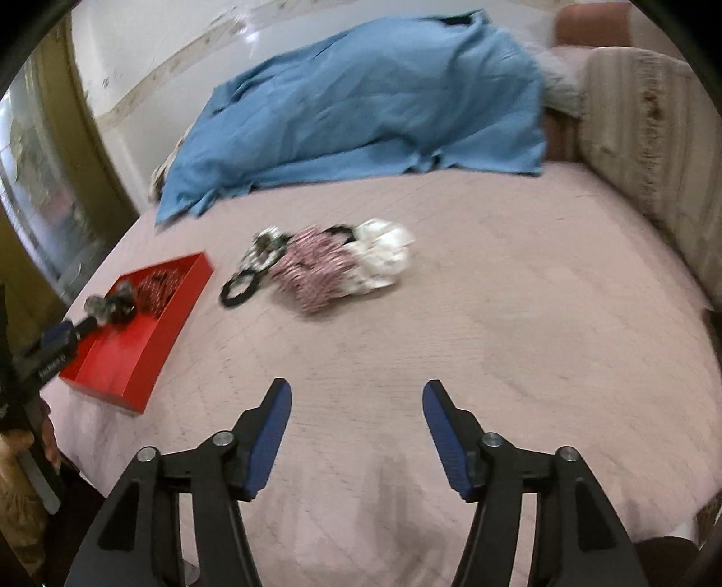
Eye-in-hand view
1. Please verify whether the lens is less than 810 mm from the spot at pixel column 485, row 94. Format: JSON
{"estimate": true}
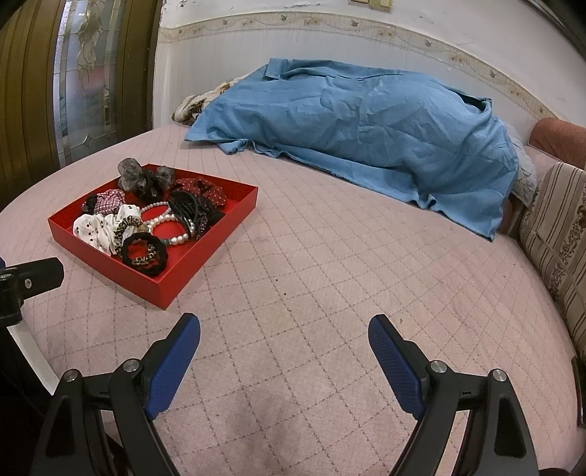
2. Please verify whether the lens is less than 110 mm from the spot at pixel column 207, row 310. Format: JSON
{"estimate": false}
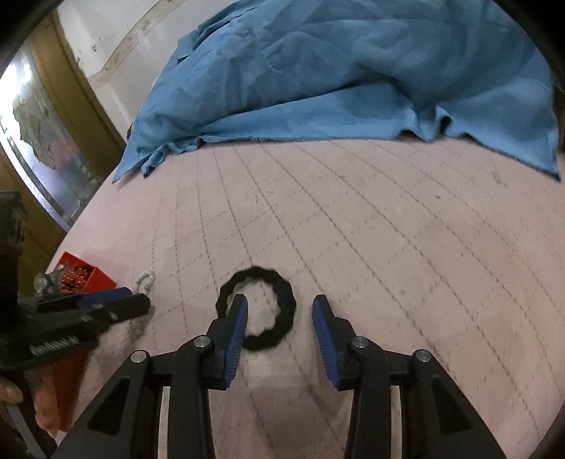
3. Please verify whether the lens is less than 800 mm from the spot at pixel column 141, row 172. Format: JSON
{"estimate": true}
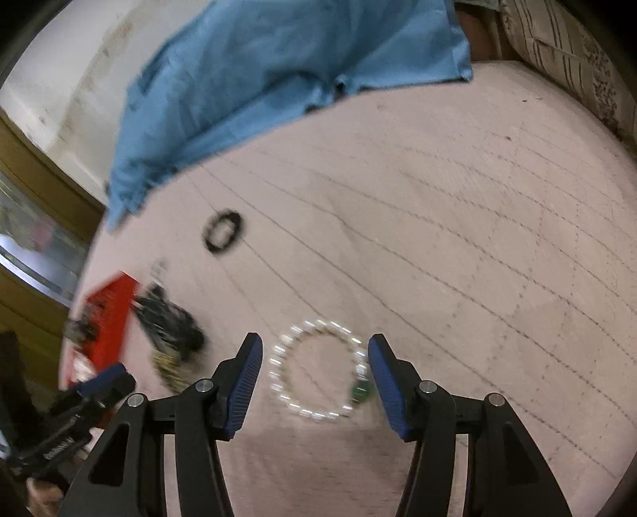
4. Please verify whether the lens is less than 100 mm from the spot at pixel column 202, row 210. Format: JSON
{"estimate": false}
